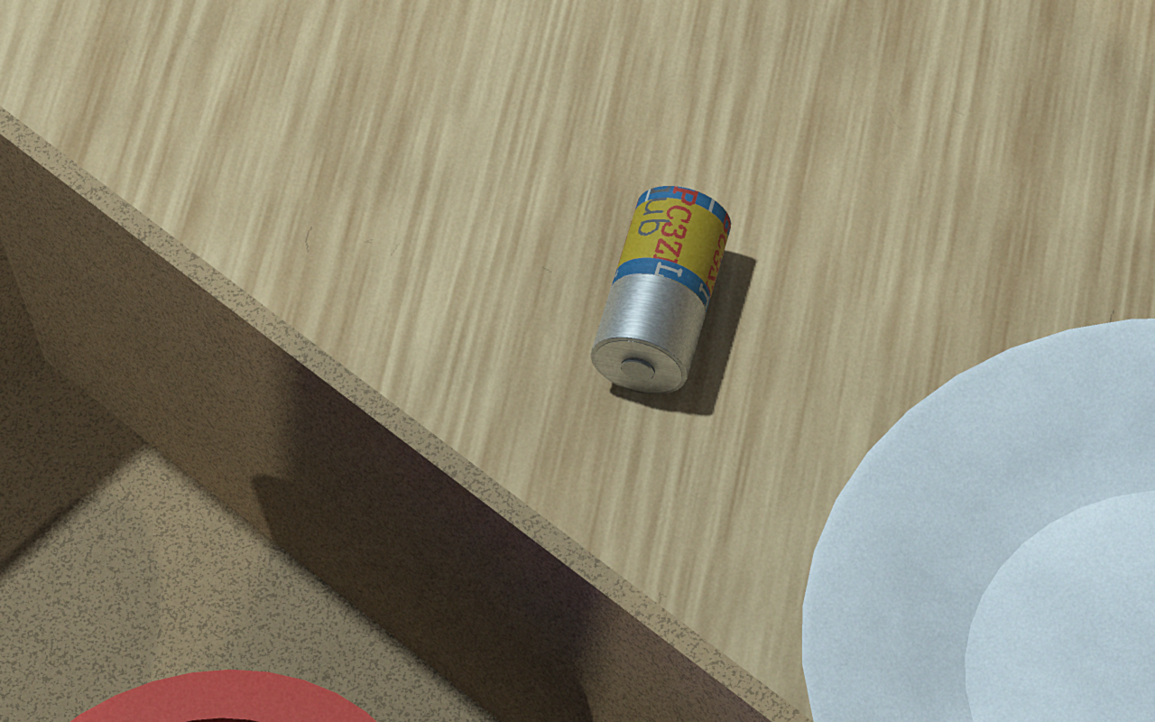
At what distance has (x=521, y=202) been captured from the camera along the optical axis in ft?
3.479

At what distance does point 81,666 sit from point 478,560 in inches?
5.59

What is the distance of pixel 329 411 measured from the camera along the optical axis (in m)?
0.899

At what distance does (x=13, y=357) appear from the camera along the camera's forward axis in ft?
3.375

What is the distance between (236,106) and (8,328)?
10.7cm

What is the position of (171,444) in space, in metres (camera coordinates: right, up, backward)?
(-0.106, -0.022, -1.009)

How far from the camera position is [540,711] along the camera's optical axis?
3.081 ft

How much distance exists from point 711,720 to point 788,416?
17.4 cm

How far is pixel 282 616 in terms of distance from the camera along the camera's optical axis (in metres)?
0.990

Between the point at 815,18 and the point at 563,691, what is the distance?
254 millimetres

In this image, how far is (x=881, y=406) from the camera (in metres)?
1.013

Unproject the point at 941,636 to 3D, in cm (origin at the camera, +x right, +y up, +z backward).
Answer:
(9.1, -6.9, -96.6)

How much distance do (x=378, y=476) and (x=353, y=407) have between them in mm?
26

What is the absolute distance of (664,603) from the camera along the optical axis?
98.6 cm

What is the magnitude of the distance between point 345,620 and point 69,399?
105 mm

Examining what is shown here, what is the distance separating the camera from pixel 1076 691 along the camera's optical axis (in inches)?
37.68

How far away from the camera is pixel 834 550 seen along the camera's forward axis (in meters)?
0.964

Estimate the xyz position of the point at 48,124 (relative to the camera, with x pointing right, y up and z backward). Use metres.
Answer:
(-0.149, 0.067, -1.090)
